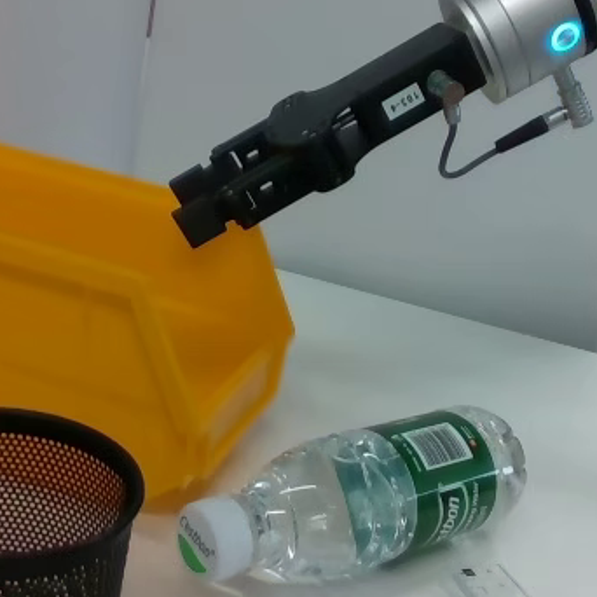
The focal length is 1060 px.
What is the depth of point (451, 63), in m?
0.47
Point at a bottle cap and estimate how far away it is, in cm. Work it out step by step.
Position in the image: (215, 533)
Edges: (216, 498), (216, 580)
Size in pixels = 580 - 498 = 82 px
Real size ≈ 3.1 cm
Distance from the camera = focal length * real size / size in pixels = 1060 * 3.1 / 82 = 40.1 cm
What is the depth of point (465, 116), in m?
0.80
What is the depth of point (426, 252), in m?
0.84
